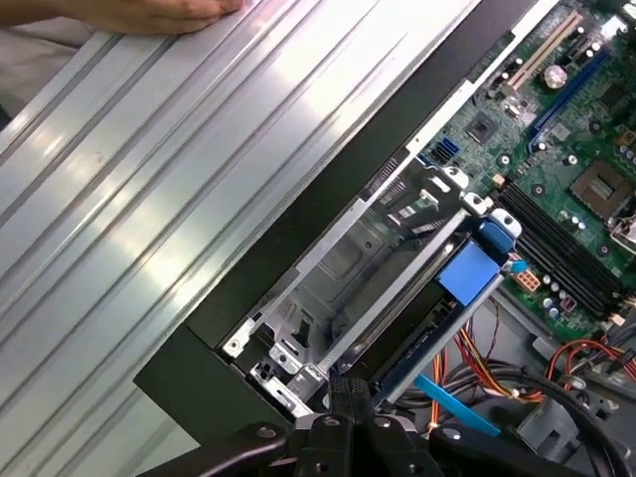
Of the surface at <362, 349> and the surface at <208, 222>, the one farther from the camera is the surface at <208, 222>.
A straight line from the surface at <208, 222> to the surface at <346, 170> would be 212 millimetres long.
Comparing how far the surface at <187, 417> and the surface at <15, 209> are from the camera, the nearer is the surface at <187, 417>.
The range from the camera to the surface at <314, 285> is 350 millimetres.
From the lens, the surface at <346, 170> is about 180 millimetres away.
